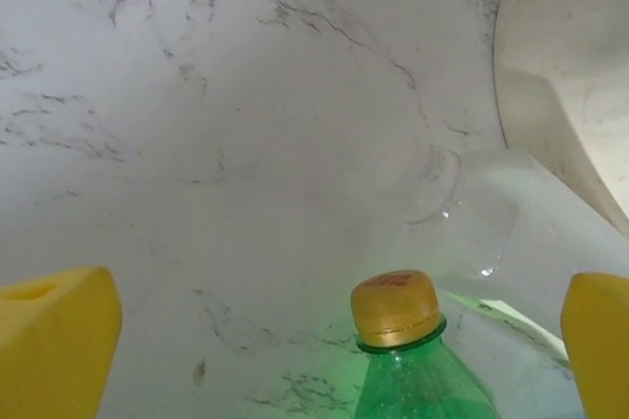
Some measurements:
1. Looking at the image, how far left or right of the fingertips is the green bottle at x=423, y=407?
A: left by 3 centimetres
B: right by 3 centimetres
B: right by 3 centimetres
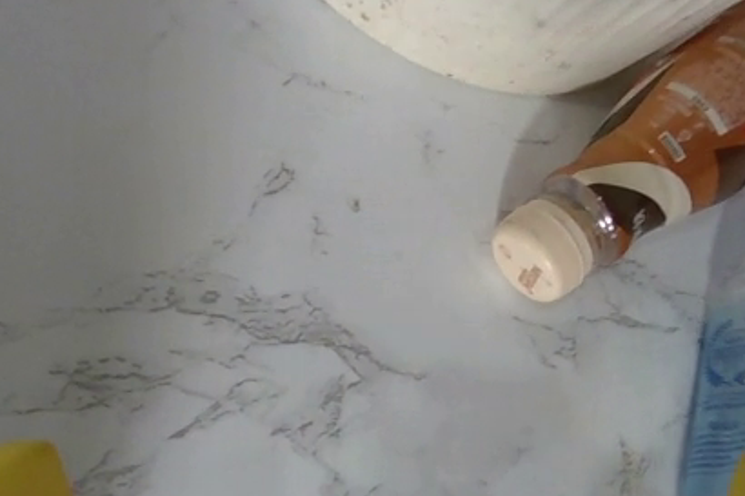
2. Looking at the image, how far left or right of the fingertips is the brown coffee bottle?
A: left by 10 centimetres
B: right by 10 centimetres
B: right by 10 centimetres
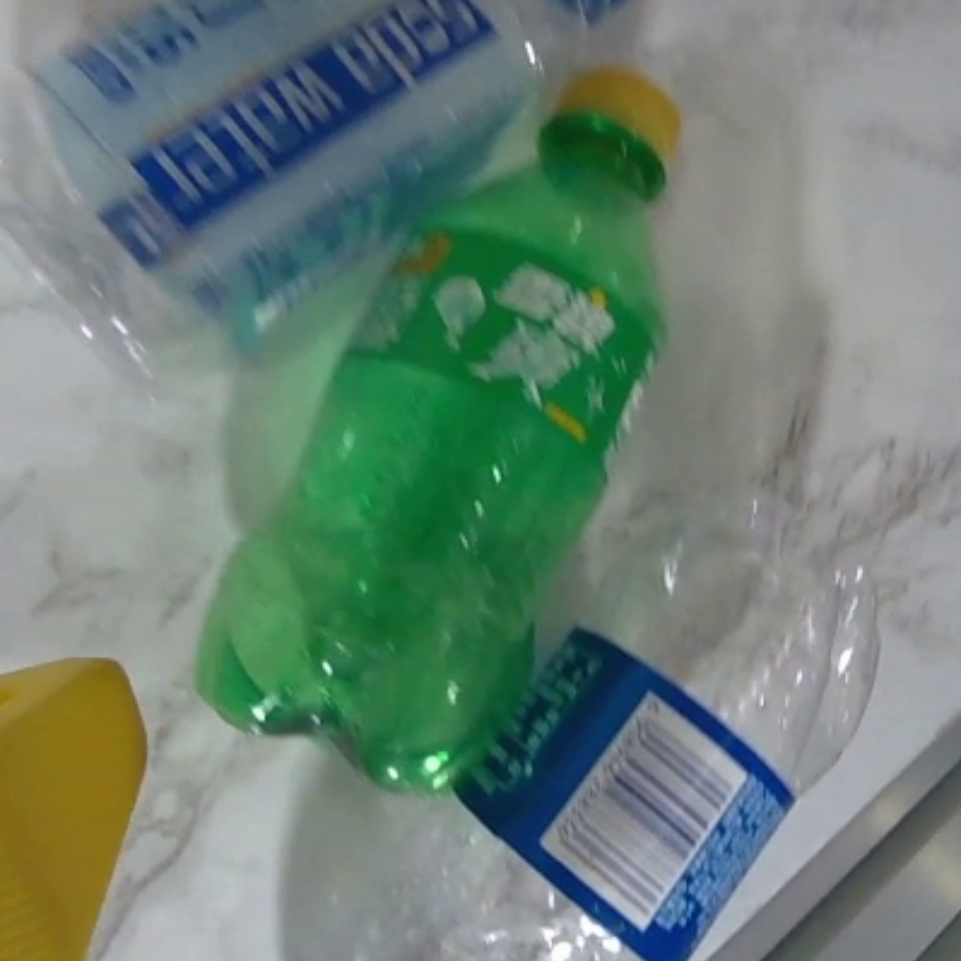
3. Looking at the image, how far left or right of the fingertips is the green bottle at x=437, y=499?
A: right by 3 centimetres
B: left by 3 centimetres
B: left by 3 centimetres
